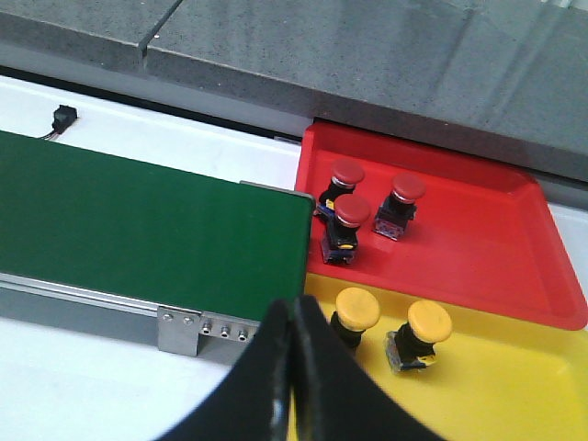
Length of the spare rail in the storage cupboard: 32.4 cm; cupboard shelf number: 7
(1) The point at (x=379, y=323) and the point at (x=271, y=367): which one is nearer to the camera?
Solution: point at (x=271, y=367)
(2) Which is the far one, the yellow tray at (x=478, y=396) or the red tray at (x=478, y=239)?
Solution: red tray
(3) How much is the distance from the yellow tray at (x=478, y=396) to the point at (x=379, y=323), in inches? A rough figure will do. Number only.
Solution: 4
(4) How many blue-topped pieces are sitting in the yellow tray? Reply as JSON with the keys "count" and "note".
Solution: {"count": 2, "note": "The two pieces in the yellow tray have yellow tops, not blue ones."}
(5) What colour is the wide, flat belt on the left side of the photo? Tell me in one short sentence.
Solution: The belt is dark green.
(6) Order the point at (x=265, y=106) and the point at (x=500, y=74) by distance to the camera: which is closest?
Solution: point at (x=265, y=106)
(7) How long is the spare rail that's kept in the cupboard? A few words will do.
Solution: 32.4 cm long
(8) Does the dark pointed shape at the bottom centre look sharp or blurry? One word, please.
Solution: Blurry
